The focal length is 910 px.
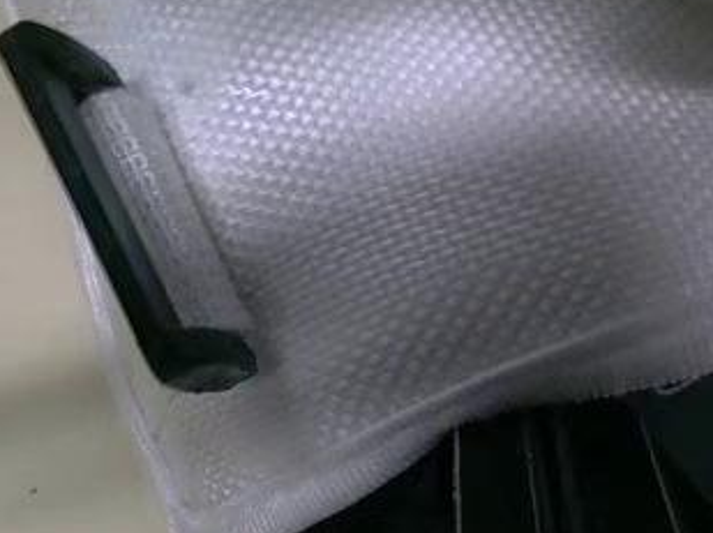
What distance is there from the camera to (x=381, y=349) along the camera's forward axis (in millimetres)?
80

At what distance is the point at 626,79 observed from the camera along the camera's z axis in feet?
0.274

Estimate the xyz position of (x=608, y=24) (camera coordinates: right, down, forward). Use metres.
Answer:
(0.024, -0.023, 0.084)

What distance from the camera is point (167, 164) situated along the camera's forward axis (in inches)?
3.33

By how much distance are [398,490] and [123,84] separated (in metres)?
0.046

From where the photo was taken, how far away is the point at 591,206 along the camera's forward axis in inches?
3.17

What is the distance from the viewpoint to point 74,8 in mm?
94

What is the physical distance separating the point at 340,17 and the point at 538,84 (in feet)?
0.064

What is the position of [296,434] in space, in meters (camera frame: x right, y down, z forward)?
(-0.005, 0.015, 0.083)

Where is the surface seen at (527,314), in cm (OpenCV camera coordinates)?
(1.5, 0.4, 7.8)

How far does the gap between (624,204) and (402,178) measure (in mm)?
20

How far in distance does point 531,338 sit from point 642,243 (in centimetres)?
1.3

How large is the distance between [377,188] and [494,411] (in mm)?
23

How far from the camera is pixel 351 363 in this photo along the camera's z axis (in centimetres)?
8.1

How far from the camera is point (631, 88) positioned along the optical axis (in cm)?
8.3

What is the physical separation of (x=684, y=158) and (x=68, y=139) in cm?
5.4

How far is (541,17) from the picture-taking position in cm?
8.4

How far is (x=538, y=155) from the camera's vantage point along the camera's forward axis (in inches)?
3.25
